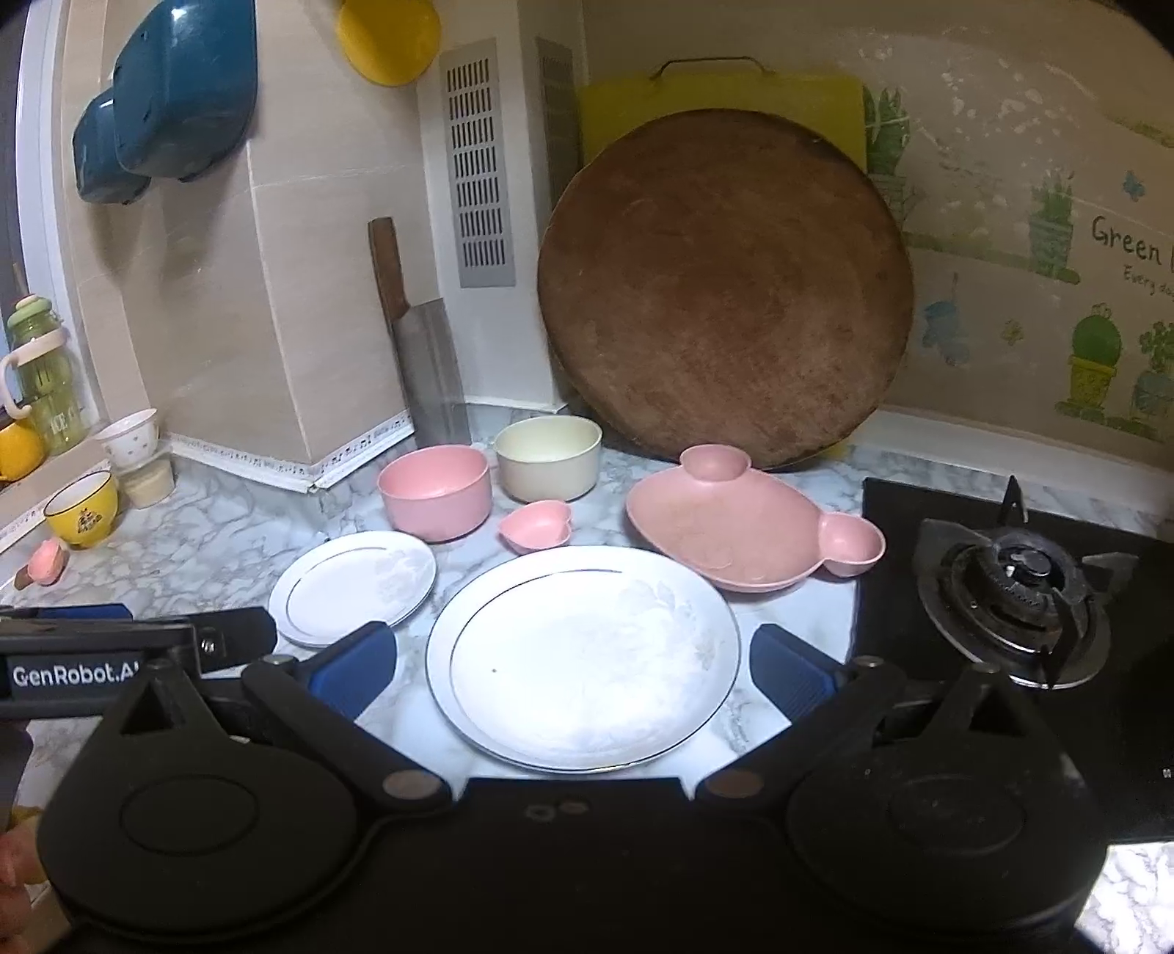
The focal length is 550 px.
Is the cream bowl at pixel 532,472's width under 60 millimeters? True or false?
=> False
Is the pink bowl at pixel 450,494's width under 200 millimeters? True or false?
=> True
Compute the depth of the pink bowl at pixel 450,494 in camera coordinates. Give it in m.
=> Its depth is about 0.48 meters.
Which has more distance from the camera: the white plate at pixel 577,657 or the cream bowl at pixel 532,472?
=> The cream bowl, I'd say.
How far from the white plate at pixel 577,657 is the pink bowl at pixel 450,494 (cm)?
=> About 20 centimeters, straight-line.
